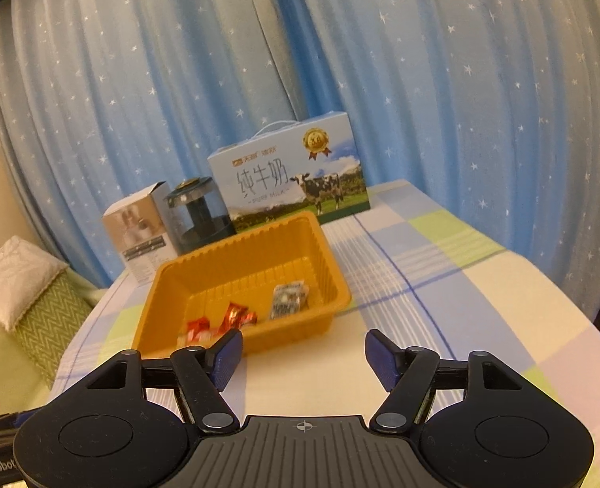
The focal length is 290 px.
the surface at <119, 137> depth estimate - 0.835 m.
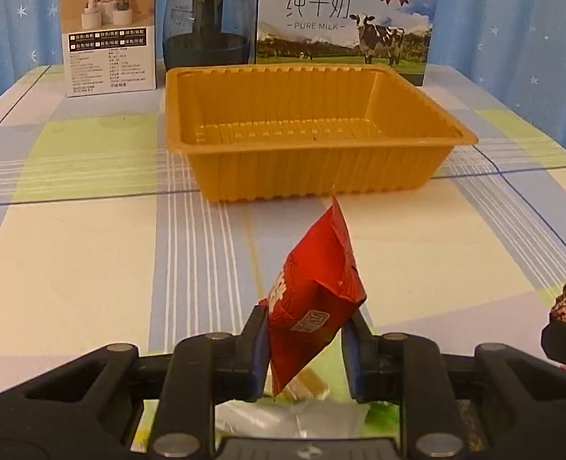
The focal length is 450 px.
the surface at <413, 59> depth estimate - 0.648 m.
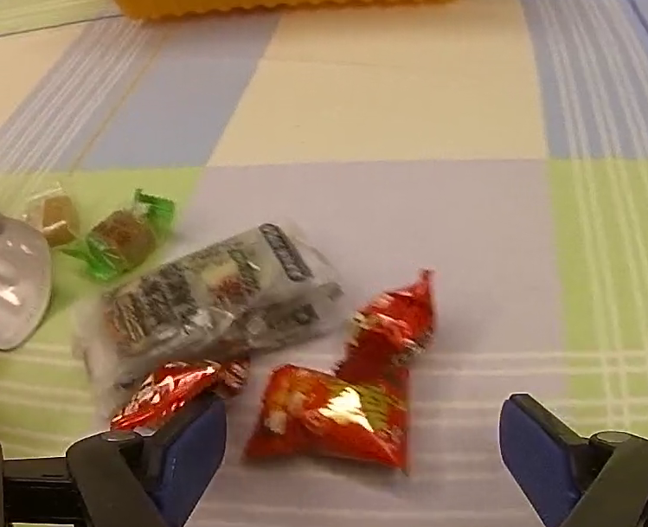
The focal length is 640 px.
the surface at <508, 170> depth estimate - 0.252 m.
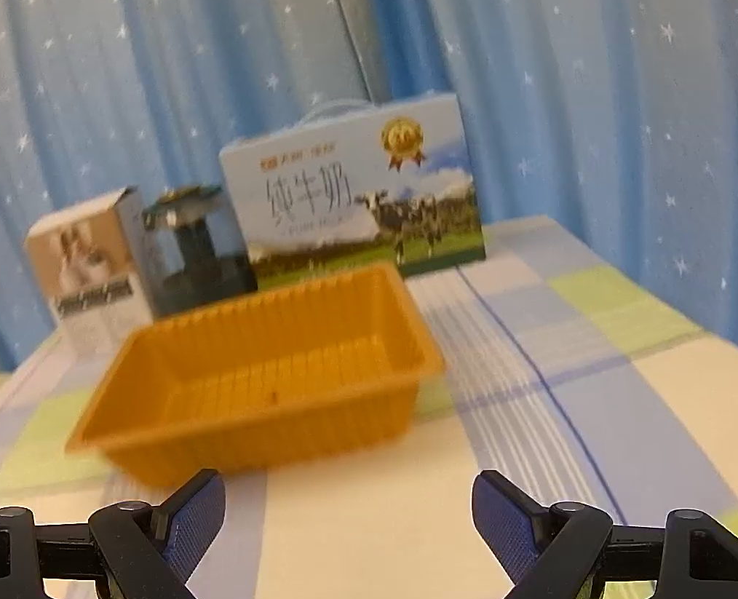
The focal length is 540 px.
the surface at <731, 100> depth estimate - 0.649 m.
